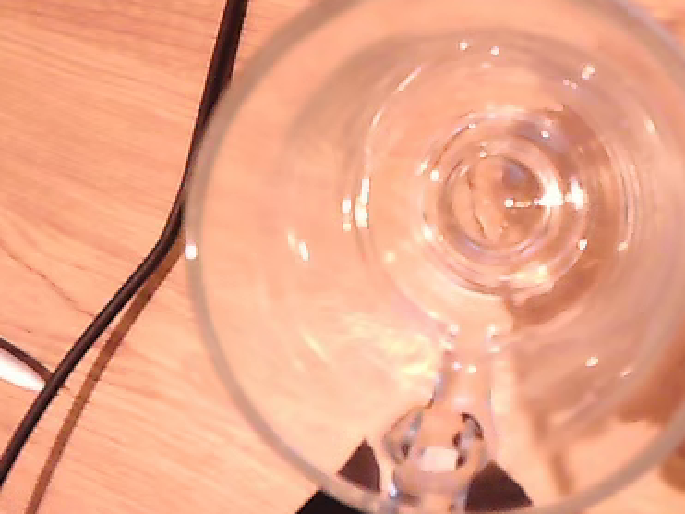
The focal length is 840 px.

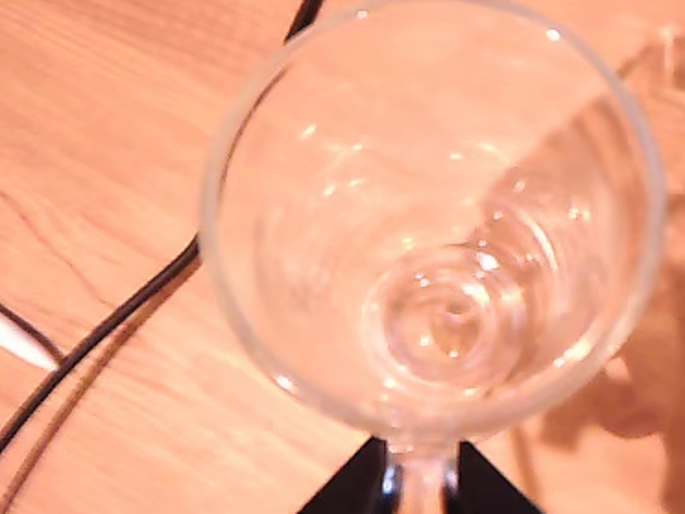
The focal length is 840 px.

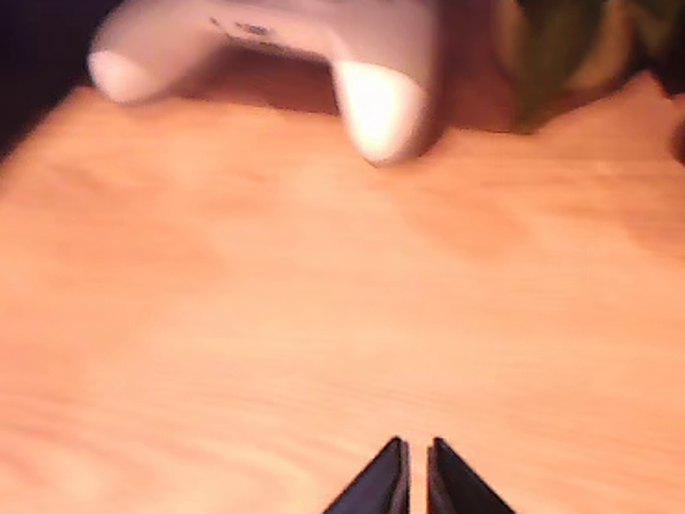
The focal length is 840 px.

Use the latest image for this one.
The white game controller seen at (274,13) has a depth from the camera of 37.8 centimeters.
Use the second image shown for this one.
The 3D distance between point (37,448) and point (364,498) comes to 20.5 centimeters.
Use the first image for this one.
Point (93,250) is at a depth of 25.4 centimeters.
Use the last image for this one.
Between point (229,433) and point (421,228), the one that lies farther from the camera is point (421,228).
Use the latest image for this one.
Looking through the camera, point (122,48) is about 39.5 centimeters away.
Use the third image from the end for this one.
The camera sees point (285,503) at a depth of 23.4 centimeters.
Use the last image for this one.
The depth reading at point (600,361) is 26.9 centimeters.
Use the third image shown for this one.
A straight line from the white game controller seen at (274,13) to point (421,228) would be 12.5 centimeters long.
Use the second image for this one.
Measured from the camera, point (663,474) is 21.5 centimeters away.
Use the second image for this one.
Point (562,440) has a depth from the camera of 22.4 centimeters.
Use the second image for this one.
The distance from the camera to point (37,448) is 28.1 centimeters.
